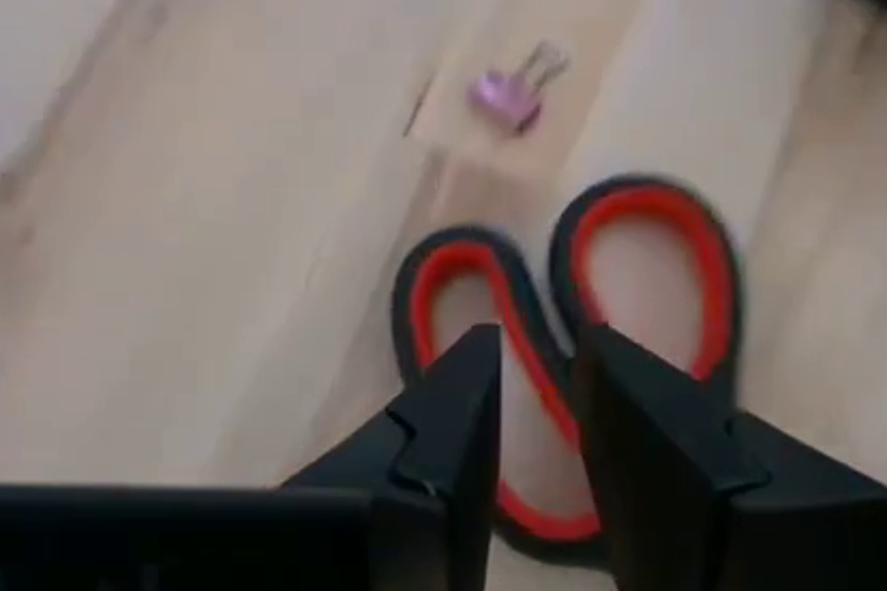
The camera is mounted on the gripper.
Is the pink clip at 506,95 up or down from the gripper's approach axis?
Up

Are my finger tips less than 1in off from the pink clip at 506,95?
No

